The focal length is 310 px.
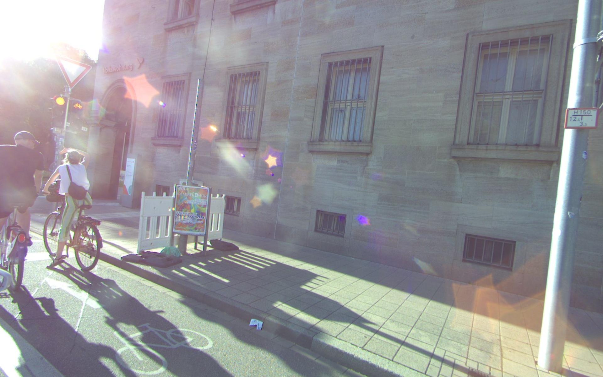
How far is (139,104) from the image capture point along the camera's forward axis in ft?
39.4

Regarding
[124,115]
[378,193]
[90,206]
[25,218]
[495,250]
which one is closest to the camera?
[25,218]

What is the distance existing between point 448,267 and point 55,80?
44418 millimetres

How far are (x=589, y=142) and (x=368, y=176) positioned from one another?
430 cm

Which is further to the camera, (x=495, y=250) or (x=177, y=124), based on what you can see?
(x=177, y=124)

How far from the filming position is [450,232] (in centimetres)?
618

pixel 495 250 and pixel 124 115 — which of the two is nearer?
pixel 495 250

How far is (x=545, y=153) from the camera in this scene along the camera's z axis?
212 inches

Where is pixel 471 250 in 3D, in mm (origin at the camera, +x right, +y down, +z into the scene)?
(3324, 1017, 6122)

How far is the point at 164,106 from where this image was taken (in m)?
11.3

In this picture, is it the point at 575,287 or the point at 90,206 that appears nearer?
the point at 575,287

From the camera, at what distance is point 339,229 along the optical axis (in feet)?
24.7

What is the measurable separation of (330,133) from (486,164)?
367cm

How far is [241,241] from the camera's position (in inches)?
302

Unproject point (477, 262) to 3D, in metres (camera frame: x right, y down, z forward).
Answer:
(3.36, 1.21, 5.98)

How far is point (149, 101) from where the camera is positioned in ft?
38.6

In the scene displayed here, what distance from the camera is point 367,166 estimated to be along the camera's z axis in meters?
7.15

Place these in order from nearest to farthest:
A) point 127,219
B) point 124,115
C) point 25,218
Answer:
1. point 25,218
2. point 127,219
3. point 124,115

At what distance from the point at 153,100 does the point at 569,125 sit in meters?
12.2

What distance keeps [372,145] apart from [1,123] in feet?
142

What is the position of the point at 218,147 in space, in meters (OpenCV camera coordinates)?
(-2.62, -1.48, 9.58)

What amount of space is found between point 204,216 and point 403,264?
4.20m

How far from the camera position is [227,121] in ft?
31.5
